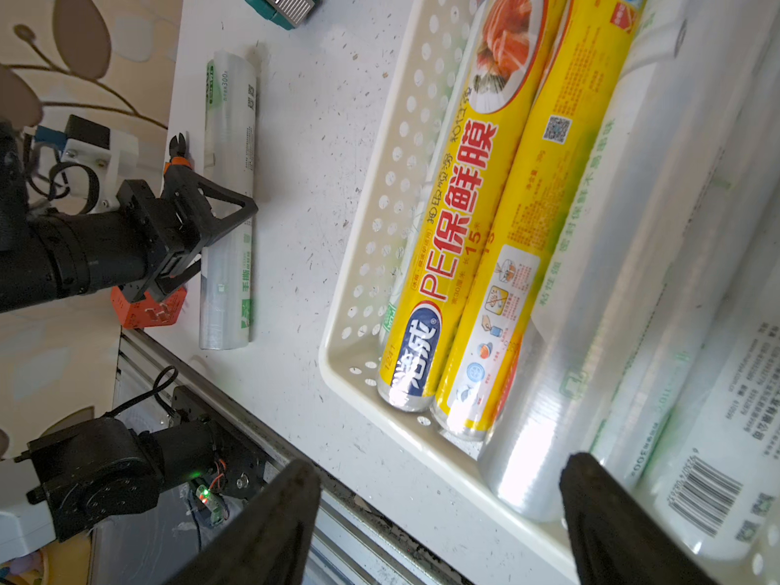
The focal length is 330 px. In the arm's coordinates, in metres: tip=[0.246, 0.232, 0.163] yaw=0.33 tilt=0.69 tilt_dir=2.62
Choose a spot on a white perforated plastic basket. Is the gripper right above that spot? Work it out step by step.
White perforated plastic basket: pixel (388, 225)
Where the gripper would land: (508, 406)
Offset right in the image ~ -0.091 m
Offset up in the image ~ 0.098 m
Image right, in the arm's axes = (cos(yaw), sin(yaw)) = (cos(0.33), sin(0.33)) = (0.946, 0.324)
Image up, in the arm's axes = (-sin(yaw), cos(yaw)) = (-0.324, 0.946)
Move = offset right * image right + offset up * image up = -0.091 * (0.946, 0.324) + 0.098 * (-0.324, 0.946) = (-0.118, 0.063) m
New position = tip + move = (0.246, 0.232) + (-0.118, 0.063) = (0.128, 0.295) m
Length of the move = sqrt((-0.118)**2 + 0.063**2) = 0.134 m
Lined up (within 0.02 m)? 0.134 >= 0.02, so no
